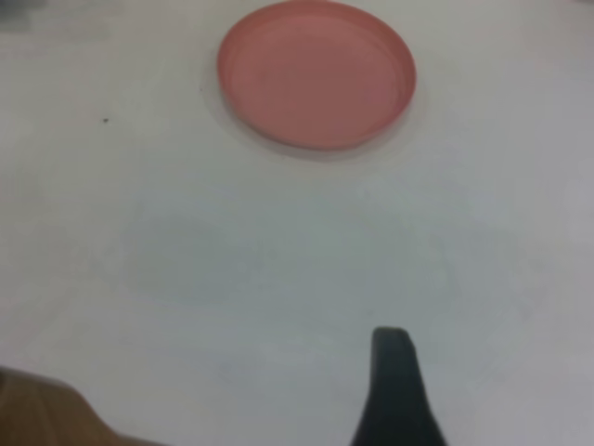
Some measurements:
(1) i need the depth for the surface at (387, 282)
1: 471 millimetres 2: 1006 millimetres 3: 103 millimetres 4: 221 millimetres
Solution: 1
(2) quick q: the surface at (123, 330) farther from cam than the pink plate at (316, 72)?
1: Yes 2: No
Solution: 2
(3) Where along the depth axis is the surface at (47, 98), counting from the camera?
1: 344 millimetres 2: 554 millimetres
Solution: 2
